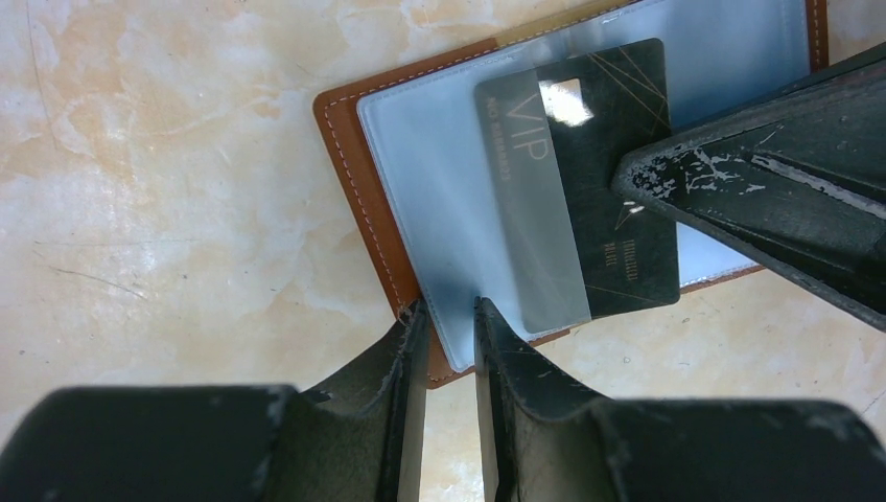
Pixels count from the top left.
- Under 0.2 m from my fingertips to the black card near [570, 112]?
[A] No
[B] Yes
- [B] Yes
